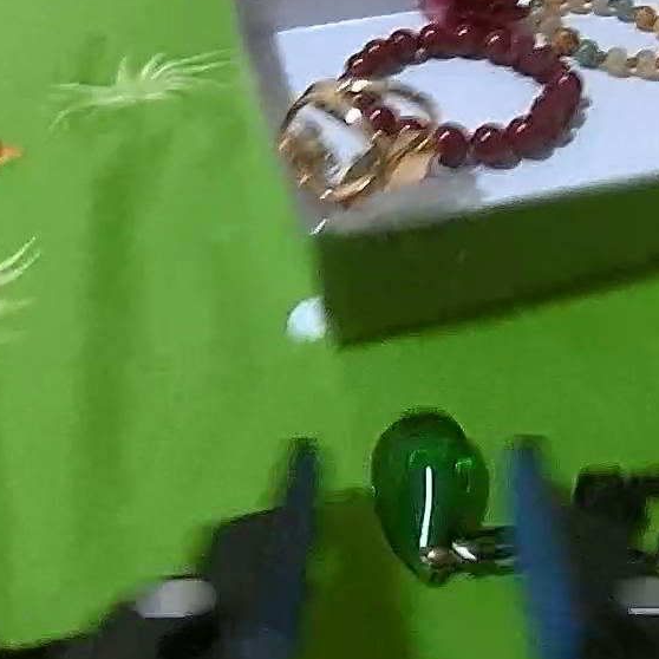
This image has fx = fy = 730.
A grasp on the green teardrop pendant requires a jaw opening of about 2 centimeters.
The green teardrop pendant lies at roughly 13 centimeters from the camera.
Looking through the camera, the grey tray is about 18 centimeters away.
